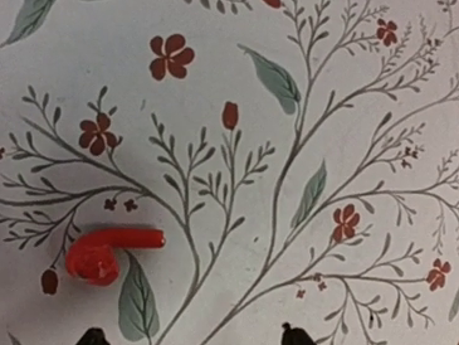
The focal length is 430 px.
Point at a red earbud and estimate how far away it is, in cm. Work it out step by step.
Position in the image: (91, 261)
Endpoints: (73, 276), (139, 229)
Apparent size = √((139 − 73)² + (276 − 229)²) = 81 px
Actual size ≈ 2.6 cm
Distance from the camera = focal length × actual size ÷ apparent size = 430 × 2.6 ÷ 81 = 13.8 cm
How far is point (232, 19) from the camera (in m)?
0.15
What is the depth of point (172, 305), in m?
0.14
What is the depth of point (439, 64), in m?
0.19
